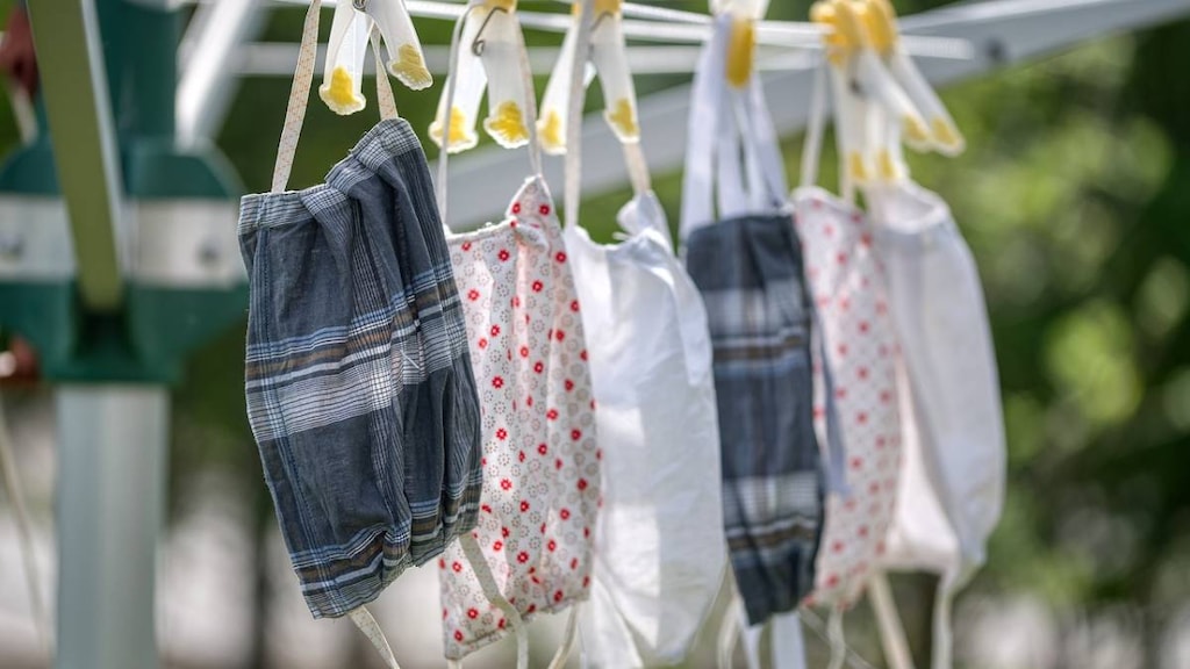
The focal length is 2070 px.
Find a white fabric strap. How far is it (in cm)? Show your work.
Position in the image: (704, 132)
Endpoints: (688, 237), (719, 18)
Size in the image = √((719 - 688)² + (237 - 18)²) = 221 px
Physical size ≈ 9.9 cm
Depth = focal length × physical size / size in the image = 2070 × 9.9 / 221 = 92.7 cm
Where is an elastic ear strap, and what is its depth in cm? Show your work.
Position in the image: (449, 114)
Endpoints: (444, 224), (467, 7)
Size in the image = √((467 - 444)² + (224 - 7)²) = 218 px
Physical size ≈ 8.3 cm
Depth = focal length × physical size / size in the image = 2070 × 8.3 / 218 = 78.8 cm
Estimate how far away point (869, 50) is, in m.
0.979
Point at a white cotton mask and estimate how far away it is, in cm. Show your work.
Position in the image: (650, 446)
Endpoints: (639, 196), (657, 664)
Size in the image = √((657 - 639)² + (664 - 196)²) = 468 px
Physical size ≈ 18.9 cm
Depth = focal length × physical size / size in the image = 2070 × 18.9 / 468 = 83.6 cm
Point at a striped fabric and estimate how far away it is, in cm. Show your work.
Position in the image: (360, 373)
Endpoints: (357, 144), (367, 602)
Size in the image = √((367 - 357)² + (602 - 144)²) = 458 px
Physical size ≈ 15.6 cm
Depth = focal length × physical size / size in the image = 2070 × 15.6 / 458 = 70.5 cm
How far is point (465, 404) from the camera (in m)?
0.719
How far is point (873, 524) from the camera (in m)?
0.967
